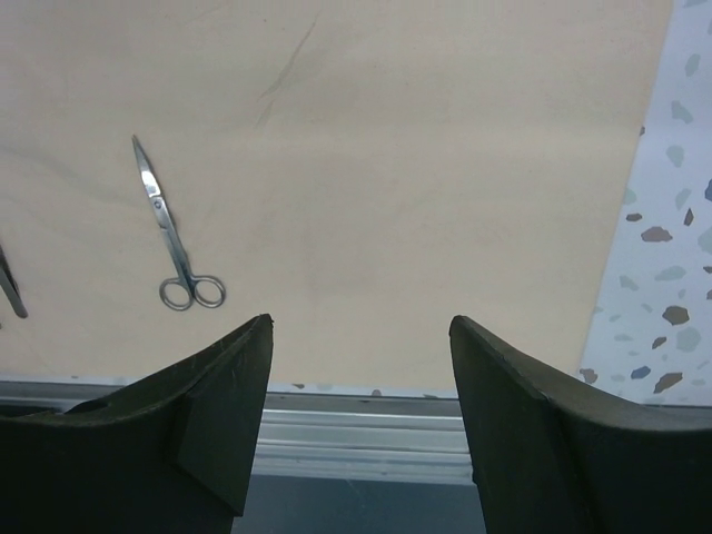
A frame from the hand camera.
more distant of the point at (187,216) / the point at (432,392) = point at (432,392)
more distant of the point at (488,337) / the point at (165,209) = point at (165,209)
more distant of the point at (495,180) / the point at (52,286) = point at (52,286)
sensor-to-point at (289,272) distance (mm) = 329
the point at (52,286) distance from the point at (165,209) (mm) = 130
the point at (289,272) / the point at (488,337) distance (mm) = 229
